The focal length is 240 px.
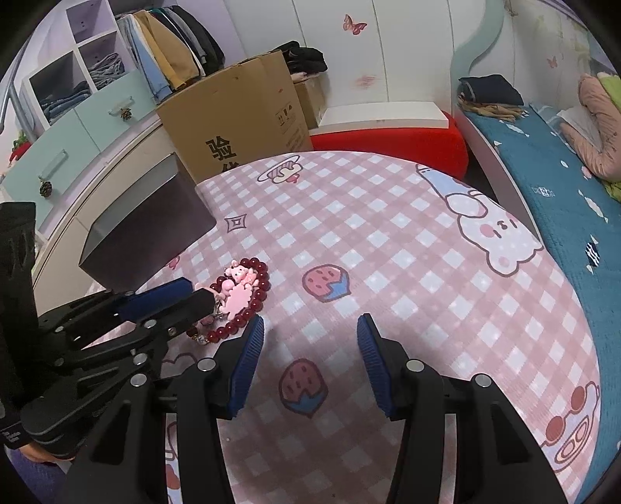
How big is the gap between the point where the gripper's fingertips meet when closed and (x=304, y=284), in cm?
3.6

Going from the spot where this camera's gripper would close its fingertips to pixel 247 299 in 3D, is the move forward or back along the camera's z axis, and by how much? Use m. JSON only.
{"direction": "forward", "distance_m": 0.026}

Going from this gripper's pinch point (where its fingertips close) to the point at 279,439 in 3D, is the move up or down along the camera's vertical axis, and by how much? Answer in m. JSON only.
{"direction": "down", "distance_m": 0.060}

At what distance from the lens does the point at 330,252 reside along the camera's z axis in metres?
0.167

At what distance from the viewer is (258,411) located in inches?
4.49

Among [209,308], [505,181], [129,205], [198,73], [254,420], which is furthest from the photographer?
[198,73]

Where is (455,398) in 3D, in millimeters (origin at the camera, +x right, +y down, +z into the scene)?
(49, 47, 61)

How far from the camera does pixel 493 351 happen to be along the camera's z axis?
0.319 feet

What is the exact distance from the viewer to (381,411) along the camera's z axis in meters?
0.100

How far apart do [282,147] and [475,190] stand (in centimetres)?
72.3

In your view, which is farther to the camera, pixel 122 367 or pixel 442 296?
pixel 442 296

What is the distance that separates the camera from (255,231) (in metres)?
0.202

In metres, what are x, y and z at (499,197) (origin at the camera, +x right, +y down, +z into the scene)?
(0.698, -0.233, 0.670)

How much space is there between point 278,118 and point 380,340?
0.824 meters

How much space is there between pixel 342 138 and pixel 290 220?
1.004 m

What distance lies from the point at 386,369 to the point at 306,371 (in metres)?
0.058

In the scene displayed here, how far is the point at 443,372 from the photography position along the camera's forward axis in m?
0.102

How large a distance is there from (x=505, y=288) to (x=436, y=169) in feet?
3.792

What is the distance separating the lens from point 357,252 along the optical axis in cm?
16.2

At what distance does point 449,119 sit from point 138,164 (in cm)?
146.8

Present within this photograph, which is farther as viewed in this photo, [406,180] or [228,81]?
[228,81]

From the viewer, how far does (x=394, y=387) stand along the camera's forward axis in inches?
2.73

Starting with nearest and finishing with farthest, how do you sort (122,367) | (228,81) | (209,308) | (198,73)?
1. (122,367)
2. (209,308)
3. (228,81)
4. (198,73)

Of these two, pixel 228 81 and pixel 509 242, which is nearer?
pixel 509 242

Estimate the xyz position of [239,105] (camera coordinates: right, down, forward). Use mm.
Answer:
(-231, -492, 624)

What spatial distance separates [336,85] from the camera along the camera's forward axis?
1094 millimetres

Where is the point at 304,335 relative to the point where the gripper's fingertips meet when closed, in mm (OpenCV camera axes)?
(-5, 8, 7)
